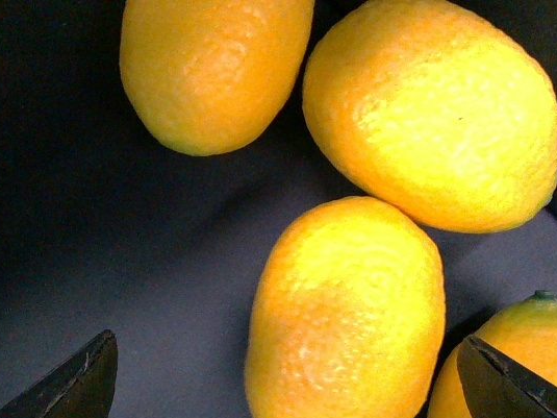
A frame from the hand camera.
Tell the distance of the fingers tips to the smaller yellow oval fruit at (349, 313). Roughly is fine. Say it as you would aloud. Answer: Eighteen millimetres
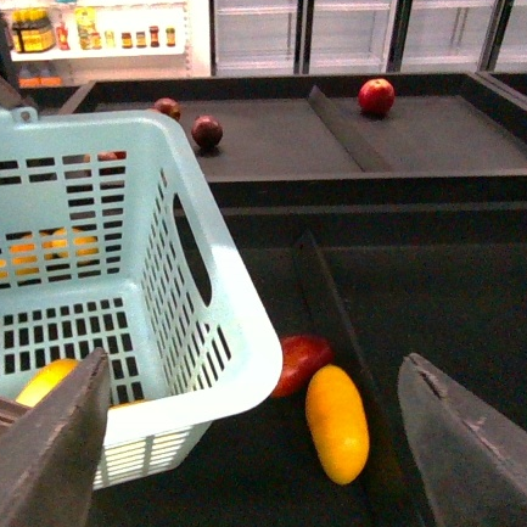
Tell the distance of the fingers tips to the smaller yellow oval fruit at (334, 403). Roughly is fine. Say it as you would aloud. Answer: Four hundred thirty-seven millimetres
